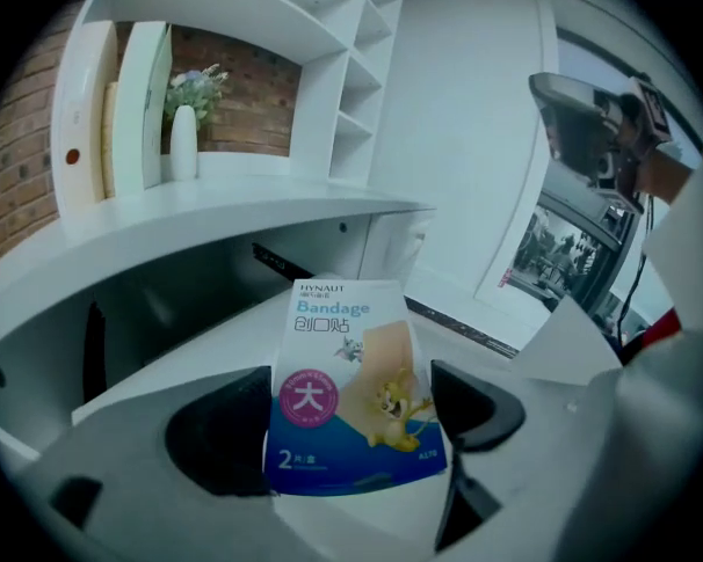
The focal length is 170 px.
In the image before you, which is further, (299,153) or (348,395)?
(299,153)

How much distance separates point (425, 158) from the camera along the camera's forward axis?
0.814 m

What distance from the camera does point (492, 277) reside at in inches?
35.23

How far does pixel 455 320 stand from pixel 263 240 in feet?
3.035

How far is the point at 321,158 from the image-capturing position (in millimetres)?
542

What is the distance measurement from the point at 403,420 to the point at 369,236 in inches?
7.97

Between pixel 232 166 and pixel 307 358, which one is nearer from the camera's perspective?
pixel 307 358

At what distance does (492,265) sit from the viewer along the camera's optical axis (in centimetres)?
86.9

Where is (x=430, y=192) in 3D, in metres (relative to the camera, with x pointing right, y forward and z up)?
(0.448, 0.881, 0.497)

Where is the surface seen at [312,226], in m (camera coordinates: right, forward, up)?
(-0.061, 0.265, 0.086)

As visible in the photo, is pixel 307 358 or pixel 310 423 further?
pixel 307 358

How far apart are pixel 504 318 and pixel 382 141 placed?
4.273 feet

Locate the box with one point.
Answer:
(350,387)

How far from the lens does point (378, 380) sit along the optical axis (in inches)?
3.34

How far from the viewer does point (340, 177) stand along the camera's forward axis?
0.816m

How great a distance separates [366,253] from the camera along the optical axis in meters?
0.243

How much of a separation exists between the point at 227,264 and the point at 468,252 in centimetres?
115.4

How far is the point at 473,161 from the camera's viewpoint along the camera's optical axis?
70.2 cm
